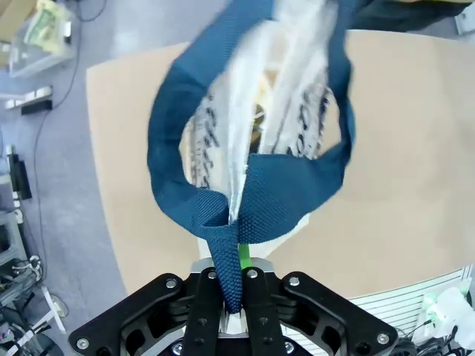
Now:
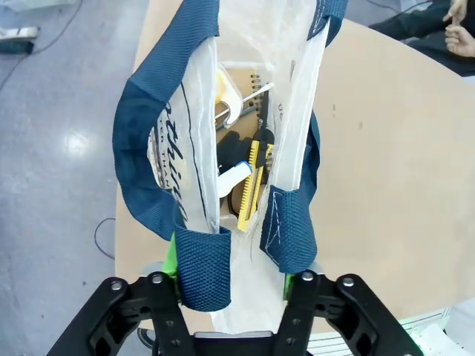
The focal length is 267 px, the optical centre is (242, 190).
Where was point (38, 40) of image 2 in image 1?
[54, 96]
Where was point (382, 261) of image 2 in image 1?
[327, 244]
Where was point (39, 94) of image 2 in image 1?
[69, 141]
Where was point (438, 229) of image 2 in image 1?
[395, 204]
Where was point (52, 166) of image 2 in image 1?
[96, 197]
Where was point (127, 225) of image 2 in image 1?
[117, 245]
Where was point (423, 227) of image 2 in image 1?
[371, 205]
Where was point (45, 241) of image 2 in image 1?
[105, 259]
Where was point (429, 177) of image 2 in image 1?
[365, 156]
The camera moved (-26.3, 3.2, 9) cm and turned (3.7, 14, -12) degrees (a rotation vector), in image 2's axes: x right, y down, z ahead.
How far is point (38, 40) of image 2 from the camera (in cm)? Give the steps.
In image 1: (54, 96)
Lens distortion: too large to triangulate
Depth by eye ≈ 110.5 cm
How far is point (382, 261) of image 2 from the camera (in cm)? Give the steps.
In image 1: (327, 244)
Lens distortion: too large to triangulate
Depth by eye ≈ 47.2 cm
